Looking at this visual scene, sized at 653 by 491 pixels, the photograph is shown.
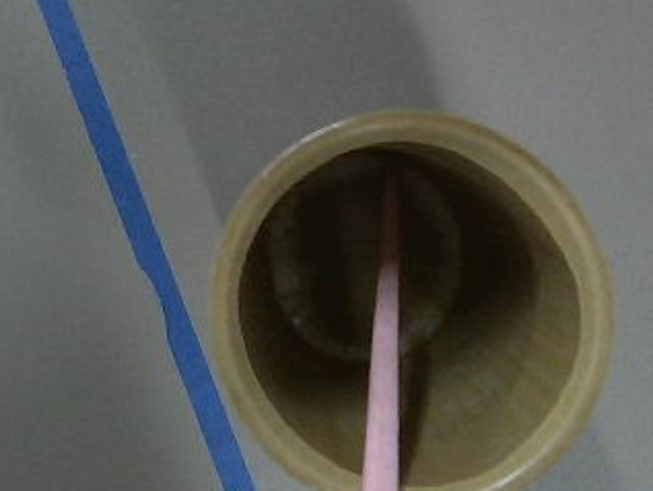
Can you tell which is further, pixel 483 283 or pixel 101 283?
pixel 101 283

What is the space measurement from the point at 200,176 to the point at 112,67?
0.048 metres

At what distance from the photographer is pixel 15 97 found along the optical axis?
0.318 metres

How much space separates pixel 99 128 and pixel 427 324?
0.418ft

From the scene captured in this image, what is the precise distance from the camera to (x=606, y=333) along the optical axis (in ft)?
0.650

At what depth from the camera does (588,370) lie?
199mm

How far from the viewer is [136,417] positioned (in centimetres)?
32.7

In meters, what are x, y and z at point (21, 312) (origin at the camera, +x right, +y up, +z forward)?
(-0.105, -0.023, 0.324)

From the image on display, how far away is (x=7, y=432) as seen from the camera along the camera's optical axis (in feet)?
1.072

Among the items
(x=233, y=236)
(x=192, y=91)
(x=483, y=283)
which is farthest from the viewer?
(x=192, y=91)

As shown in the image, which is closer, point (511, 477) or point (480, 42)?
point (511, 477)

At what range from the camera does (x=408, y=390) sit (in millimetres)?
280

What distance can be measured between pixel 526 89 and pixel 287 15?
84 millimetres

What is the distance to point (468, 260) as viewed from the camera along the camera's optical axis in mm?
306

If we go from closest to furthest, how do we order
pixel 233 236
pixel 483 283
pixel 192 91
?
1. pixel 233 236
2. pixel 483 283
3. pixel 192 91

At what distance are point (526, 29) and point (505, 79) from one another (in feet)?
0.059

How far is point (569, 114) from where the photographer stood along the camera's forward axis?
32.3cm

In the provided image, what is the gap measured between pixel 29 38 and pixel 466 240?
0.531ft

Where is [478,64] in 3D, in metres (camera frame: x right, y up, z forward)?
(0.051, 0.061, 0.321)

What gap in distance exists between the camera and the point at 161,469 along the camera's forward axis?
329 millimetres

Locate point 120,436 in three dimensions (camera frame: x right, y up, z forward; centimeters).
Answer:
(-7.0, -6.5, 32.8)

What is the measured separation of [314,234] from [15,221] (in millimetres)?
104

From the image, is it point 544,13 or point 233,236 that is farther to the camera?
point 544,13
